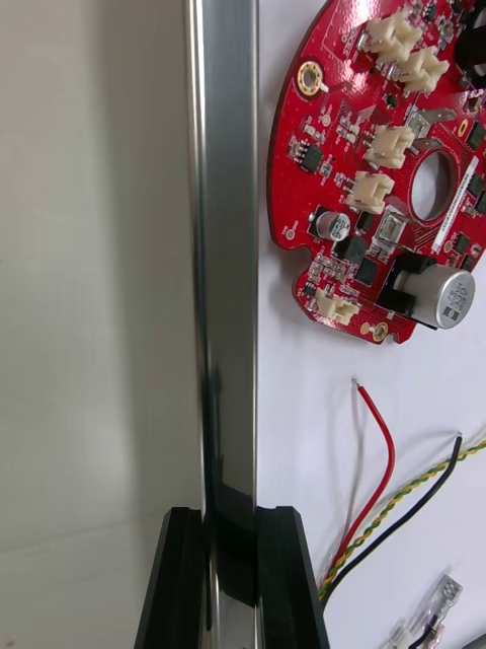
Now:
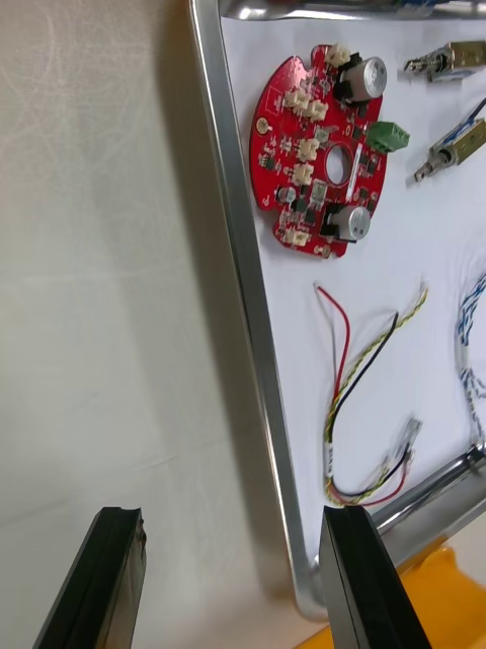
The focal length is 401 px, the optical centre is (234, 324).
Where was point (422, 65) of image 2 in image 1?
out of view
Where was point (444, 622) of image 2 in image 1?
out of view
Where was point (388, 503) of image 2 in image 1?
out of view
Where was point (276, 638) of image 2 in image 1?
out of view
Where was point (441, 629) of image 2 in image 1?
out of view
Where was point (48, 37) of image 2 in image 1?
out of view
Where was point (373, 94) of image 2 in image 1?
out of view
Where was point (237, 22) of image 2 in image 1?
out of view
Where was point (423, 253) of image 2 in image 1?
out of view
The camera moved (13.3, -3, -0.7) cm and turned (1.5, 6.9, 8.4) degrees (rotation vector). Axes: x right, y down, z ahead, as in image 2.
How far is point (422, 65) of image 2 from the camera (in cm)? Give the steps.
Same point in image 1: out of view, so can't triangulate
Depth by eye ≈ 20.9 cm
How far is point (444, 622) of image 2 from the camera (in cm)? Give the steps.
Same point in image 1: out of view, so can't triangulate
Depth by eye ≈ 27.5 cm
